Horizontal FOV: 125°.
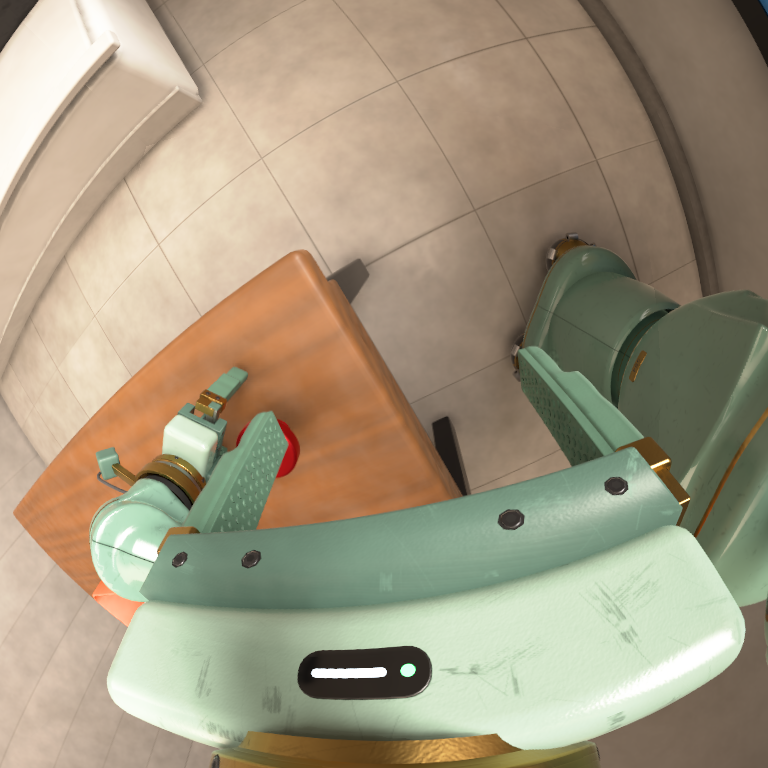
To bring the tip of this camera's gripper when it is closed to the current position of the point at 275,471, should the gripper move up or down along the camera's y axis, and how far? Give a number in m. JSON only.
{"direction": "down", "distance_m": 0.030}

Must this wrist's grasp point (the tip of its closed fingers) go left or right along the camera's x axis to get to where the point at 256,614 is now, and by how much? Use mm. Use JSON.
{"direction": "left", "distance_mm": 27}

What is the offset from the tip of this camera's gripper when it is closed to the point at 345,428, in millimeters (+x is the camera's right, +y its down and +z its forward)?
(-50, 45, 257)

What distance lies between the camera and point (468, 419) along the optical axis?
1288 millimetres

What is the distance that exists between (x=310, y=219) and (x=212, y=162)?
0.42 meters

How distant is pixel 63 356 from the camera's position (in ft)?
4.08

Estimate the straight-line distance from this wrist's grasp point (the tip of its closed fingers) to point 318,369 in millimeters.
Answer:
241

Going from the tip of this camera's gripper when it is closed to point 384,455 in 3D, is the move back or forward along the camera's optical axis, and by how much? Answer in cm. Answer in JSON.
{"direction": "forward", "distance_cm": 27.1}

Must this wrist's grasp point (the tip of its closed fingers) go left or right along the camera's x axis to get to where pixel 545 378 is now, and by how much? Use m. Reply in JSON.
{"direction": "right", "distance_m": 0.052}

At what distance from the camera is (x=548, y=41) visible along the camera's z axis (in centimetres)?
69.3

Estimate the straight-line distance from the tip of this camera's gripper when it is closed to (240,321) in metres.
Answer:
0.27

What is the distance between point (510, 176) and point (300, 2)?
0.98m

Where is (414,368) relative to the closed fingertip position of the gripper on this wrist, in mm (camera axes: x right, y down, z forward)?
(100, -61, 1060)

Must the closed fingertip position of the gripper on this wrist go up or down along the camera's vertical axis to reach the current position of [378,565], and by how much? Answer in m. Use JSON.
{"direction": "down", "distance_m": 0.023}

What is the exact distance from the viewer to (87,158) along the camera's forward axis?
66.9 cm

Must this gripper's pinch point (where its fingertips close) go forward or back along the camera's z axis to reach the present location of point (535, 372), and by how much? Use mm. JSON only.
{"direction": "back", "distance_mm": 31}

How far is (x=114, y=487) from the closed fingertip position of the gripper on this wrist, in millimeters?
285

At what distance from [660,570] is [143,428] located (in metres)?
0.56

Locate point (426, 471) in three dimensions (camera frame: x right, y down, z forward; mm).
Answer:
(54, 111, 433)

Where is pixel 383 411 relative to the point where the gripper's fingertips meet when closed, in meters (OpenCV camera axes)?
(-0.006, 0.024, 0.246)
